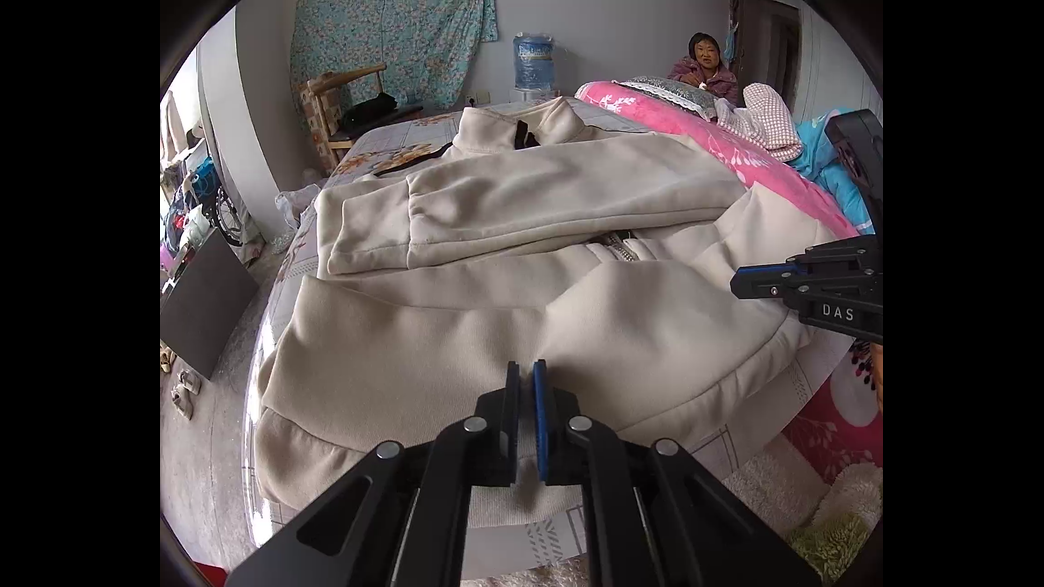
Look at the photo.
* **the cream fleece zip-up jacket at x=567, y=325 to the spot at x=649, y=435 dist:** 6.6 cm
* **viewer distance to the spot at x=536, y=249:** 18.3 cm
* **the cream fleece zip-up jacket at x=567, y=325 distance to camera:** 13.7 cm
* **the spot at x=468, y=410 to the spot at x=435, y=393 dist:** 1.8 cm
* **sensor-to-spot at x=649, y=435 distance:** 9.9 cm
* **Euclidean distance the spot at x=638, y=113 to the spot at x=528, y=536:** 70.7 cm
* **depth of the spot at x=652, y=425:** 10.1 cm
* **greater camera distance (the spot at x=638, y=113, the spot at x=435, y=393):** The spot at x=638, y=113
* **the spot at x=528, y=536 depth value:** 9.3 cm
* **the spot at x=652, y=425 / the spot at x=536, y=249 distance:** 12.9 cm
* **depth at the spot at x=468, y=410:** 11.6 cm
